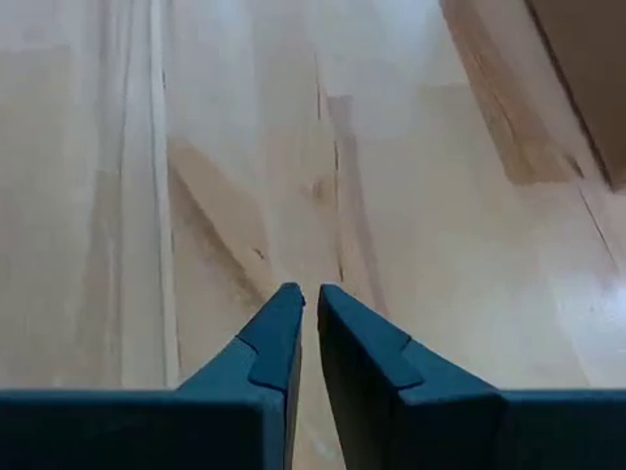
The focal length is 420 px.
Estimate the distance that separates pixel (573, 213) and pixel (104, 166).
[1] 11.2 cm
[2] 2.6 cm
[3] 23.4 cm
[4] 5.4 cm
[3] 23.4 cm
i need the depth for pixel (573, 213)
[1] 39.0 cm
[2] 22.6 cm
[2] 22.6 cm
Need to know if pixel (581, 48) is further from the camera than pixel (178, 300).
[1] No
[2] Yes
[2] Yes
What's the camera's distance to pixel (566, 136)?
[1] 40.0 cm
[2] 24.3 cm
[2] 24.3 cm
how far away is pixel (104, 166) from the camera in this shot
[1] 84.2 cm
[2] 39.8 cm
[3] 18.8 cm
[3] 18.8 cm
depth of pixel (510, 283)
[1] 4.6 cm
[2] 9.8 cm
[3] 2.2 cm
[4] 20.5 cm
[4] 20.5 cm
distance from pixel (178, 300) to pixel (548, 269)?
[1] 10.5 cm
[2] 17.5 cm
[2] 17.5 cm
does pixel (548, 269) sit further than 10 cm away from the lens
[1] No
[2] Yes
[2] Yes
